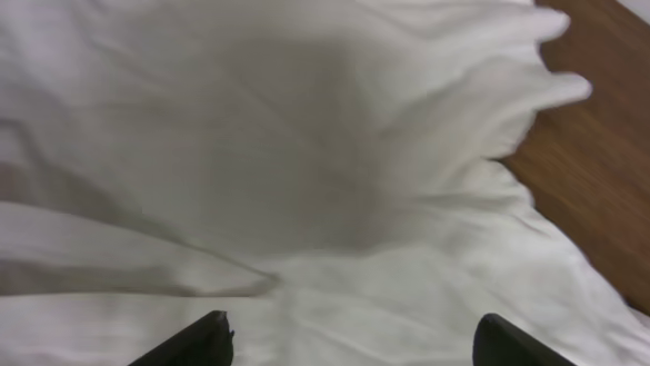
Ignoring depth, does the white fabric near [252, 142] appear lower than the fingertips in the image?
no
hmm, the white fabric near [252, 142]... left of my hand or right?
left
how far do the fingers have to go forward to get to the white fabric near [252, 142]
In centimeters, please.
9.5
